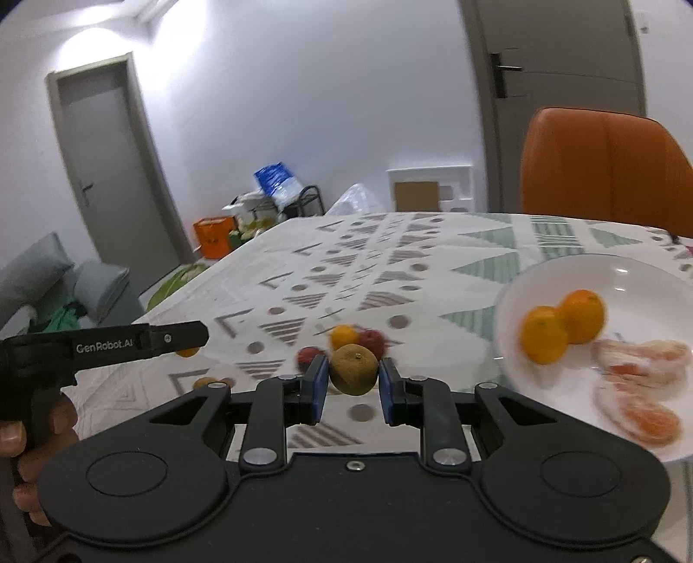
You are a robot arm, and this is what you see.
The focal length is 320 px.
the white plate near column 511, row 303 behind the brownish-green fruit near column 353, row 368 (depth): 0.1 meters
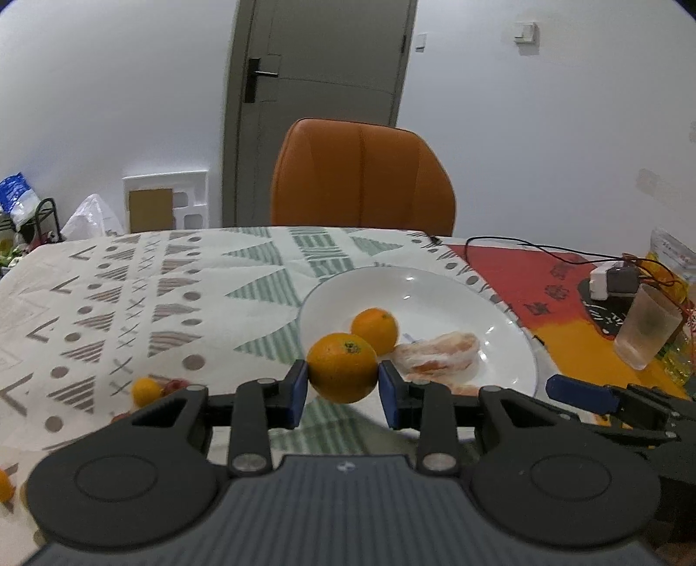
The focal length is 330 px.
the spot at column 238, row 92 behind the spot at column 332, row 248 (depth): 0.8 meters
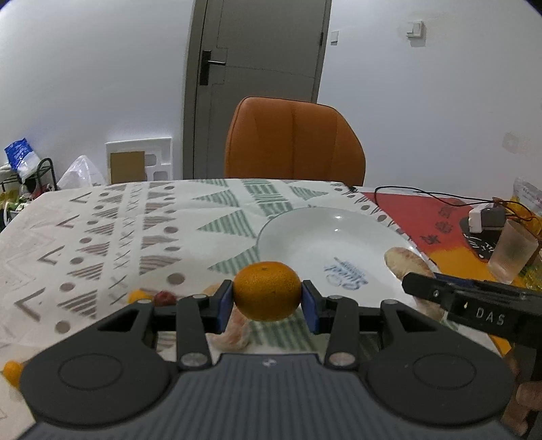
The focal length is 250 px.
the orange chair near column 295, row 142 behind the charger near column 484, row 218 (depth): 0.3 meters
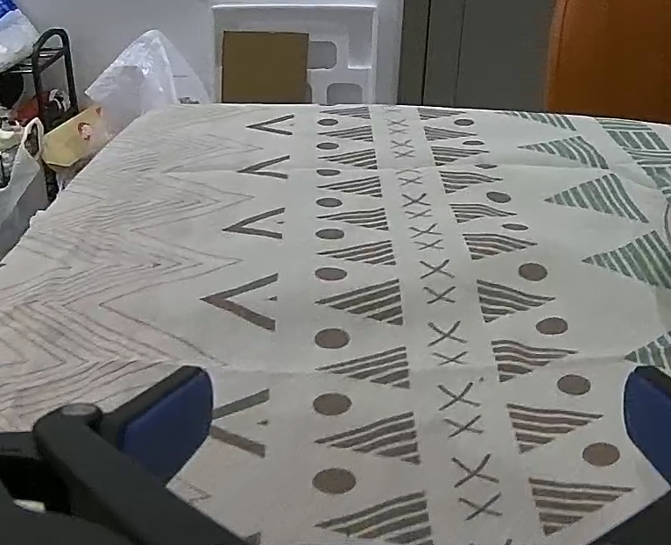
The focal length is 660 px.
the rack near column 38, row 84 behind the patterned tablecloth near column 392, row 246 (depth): 1.2 meters
